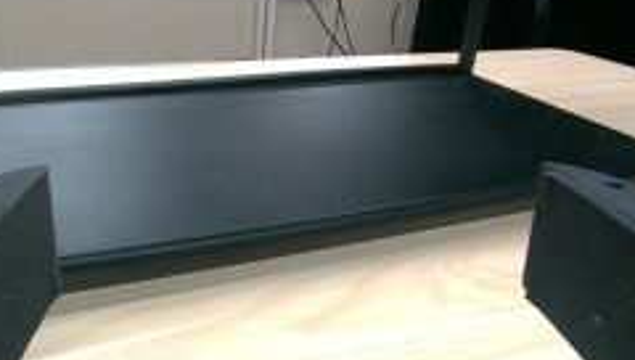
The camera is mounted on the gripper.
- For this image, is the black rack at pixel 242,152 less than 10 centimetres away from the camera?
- no
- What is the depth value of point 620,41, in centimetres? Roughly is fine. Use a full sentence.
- Measured from the camera, point 620,41 is 123 centimetres away.
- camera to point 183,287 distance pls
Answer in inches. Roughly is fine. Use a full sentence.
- Along the camera's viewing axis, point 183,287 is 8 inches out.
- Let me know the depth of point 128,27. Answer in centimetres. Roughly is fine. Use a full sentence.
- Point 128,27 lies at roughly 140 centimetres from the camera.
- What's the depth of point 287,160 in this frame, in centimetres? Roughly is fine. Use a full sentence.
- Looking through the camera, point 287,160 is about 29 centimetres away.
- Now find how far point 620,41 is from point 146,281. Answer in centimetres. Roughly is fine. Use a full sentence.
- The direct distance between point 146,281 and point 620,41 works out to 127 centimetres.
